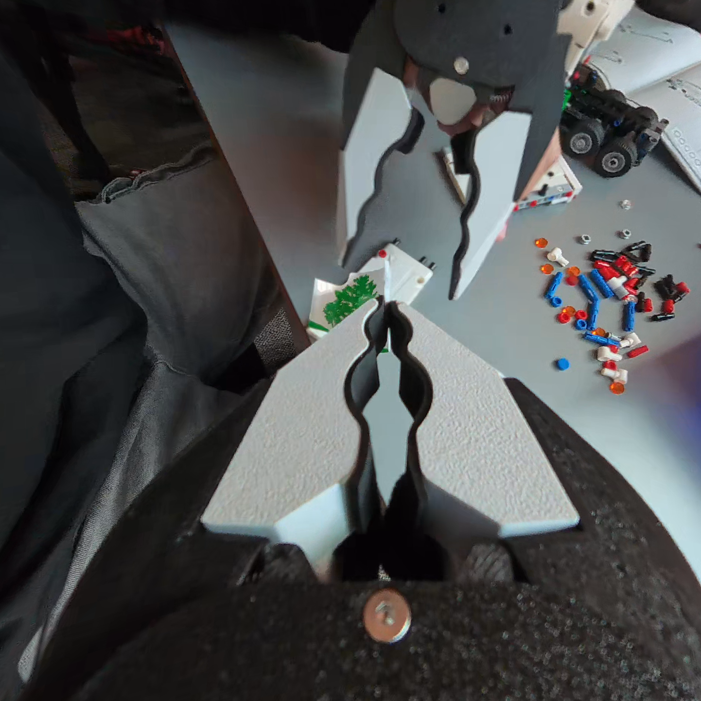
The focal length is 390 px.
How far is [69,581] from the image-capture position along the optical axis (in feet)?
1.038

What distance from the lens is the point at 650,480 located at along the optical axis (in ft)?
0.738

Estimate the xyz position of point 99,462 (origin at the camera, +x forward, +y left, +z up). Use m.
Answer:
(0.312, 0.180, -0.081)

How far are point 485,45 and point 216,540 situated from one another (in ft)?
0.695

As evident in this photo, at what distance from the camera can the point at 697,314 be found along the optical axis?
272 millimetres

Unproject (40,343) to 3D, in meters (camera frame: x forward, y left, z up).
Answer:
(0.260, 0.185, 0.005)

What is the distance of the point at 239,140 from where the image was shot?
316 mm

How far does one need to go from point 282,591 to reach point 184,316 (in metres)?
0.450

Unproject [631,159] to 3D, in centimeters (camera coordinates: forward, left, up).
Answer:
(29.8, -23.4, 16.0)

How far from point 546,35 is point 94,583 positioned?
0.233m

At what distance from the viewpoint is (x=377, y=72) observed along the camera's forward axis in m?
0.185

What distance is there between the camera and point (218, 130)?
319 millimetres

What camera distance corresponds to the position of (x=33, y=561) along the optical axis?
0.285m

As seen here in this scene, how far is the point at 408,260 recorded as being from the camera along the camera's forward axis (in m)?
0.273

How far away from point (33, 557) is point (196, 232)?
1.084 feet

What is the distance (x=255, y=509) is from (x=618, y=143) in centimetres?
38.7

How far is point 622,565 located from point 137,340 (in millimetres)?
370

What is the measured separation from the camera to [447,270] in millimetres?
279
